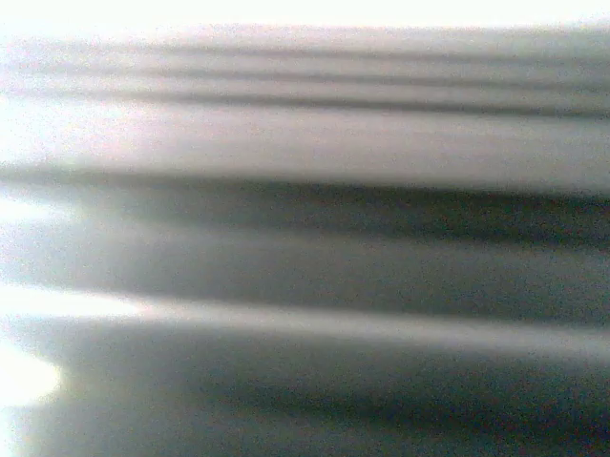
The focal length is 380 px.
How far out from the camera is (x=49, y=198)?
26.4 cm

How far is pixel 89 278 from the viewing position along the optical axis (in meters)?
0.233

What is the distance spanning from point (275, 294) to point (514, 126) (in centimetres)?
21.4

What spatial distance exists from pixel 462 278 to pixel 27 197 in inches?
11.85

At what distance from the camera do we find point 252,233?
0.796ft

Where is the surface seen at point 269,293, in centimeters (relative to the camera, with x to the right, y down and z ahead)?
(-2.1, 3.8, 22.2)

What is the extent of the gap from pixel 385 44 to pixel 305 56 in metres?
0.068

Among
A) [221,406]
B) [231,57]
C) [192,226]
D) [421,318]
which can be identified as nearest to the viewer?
[221,406]

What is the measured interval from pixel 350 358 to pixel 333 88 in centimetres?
21.6

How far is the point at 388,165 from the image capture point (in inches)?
10.44

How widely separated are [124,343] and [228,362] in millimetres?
64

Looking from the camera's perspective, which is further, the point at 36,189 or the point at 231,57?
the point at 231,57

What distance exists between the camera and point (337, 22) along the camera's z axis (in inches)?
12.49

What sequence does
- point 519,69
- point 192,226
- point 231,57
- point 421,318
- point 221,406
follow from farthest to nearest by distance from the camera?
point 231,57
point 519,69
point 192,226
point 421,318
point 221,406

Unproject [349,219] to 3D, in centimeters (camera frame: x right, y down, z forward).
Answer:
(2.9, -0.6, 24.4)

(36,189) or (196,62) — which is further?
(196,62)

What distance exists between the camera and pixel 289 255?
0.768 ft

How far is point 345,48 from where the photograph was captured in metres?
0.318

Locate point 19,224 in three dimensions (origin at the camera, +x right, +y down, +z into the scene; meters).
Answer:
(-0.197, -0.003, 0.255)

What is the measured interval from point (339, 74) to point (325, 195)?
121 mm

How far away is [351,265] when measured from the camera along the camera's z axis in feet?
0.752

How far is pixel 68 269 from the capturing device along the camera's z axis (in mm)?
237

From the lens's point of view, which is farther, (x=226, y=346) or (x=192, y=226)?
(x=192, y=226)
